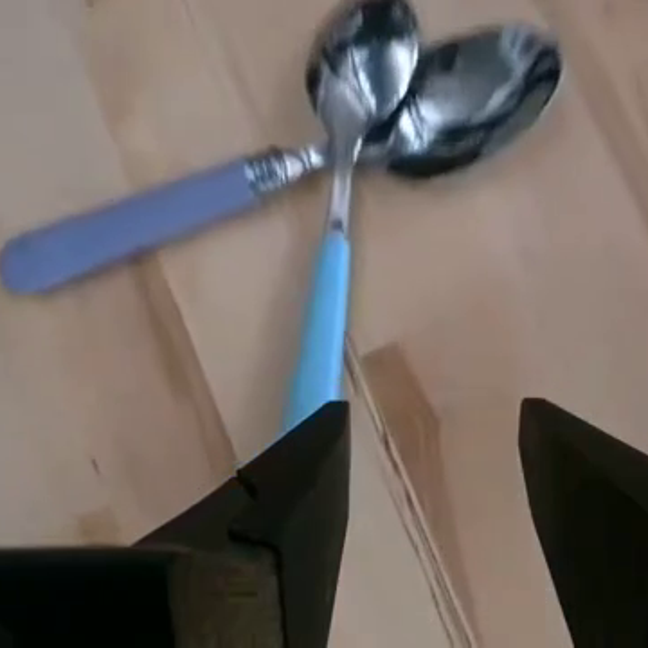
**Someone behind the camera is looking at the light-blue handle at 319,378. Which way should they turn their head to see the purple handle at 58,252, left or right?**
left

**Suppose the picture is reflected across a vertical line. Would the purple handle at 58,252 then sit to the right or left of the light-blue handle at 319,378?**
right

